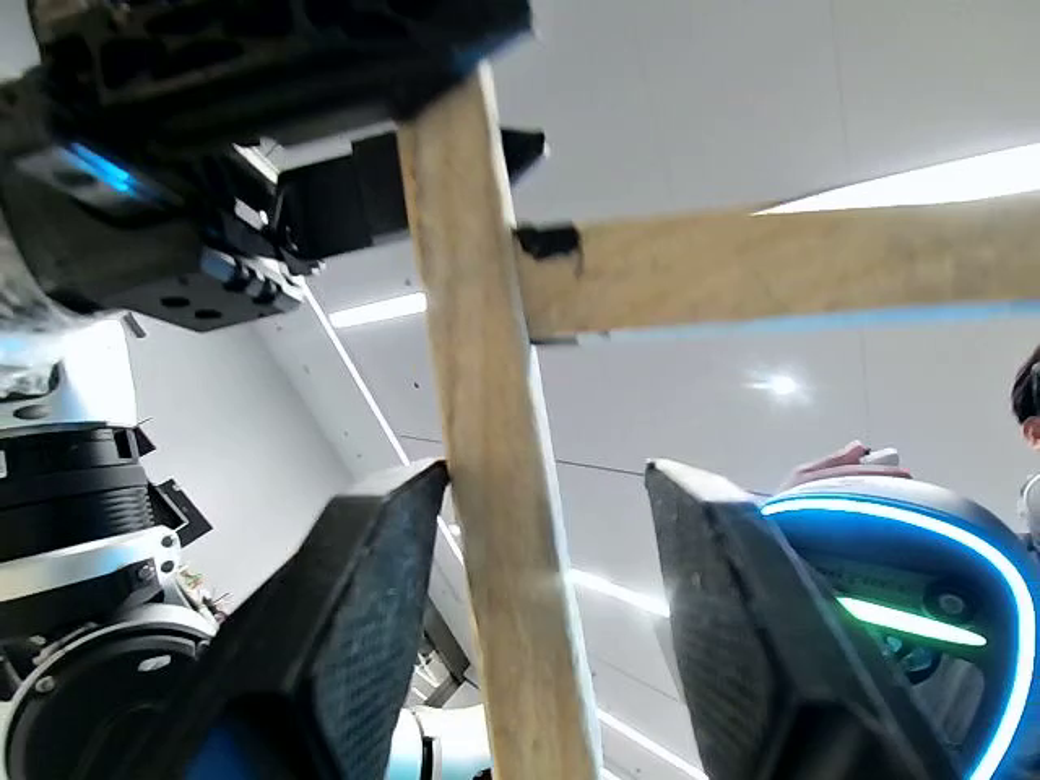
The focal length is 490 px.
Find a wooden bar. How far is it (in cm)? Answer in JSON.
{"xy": [537, 683], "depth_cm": 9.8}
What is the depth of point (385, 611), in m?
0.070
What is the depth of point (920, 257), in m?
0.081
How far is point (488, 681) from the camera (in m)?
0.101
